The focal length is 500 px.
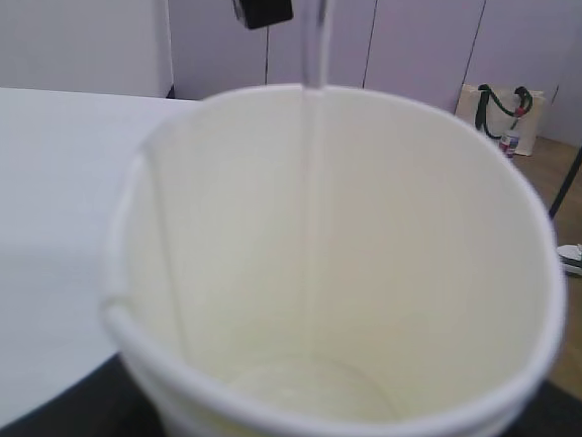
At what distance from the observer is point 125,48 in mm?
1200

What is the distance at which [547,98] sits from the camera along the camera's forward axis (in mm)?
1770

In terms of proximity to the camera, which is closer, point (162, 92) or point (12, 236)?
point (12, 236)

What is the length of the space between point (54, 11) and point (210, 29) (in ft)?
2.580

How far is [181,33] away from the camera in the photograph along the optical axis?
1.588 meters

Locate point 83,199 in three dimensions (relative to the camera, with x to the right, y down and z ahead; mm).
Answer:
(-137, -13, 333)

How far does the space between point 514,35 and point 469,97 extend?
23.8 cm

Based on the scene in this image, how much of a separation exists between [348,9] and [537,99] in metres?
0.761

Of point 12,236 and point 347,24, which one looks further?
point 347,24

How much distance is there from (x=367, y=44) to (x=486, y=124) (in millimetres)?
554

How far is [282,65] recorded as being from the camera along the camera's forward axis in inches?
64.51

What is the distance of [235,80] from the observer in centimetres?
167.6

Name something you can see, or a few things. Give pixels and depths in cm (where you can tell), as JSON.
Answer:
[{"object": "stream", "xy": [315, 128]}, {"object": "bag", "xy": [502, 113], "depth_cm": 177.6}, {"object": "cup", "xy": [411, 281]}]

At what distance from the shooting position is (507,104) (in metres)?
1.768

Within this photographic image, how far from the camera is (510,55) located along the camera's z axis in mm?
1673

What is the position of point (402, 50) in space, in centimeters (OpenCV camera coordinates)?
(36.7, -55.3, 161.8)

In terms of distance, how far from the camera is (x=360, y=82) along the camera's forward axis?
66.05 inches
